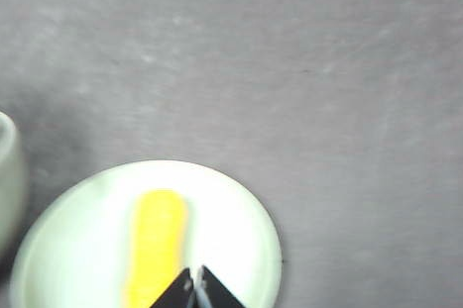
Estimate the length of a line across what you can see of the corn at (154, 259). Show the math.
Real span ~ 3.9 cm
Edges: (130, 257), (181, 263)
Apparent span = sqrt((181 - 130)**2 + (263 - 257)**2) = 51 px
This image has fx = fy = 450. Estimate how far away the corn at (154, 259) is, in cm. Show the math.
Depth = focal length * real span / apparent span = 450 * 3.9 / 51 = 34.4 cm
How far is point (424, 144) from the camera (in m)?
0.423
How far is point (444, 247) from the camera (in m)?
0.358
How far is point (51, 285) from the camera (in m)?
0.358
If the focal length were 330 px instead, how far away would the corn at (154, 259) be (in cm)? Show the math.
Depth = focal length * real span / apparent span = 330 * 3.9 / 51 = 25.2 cm
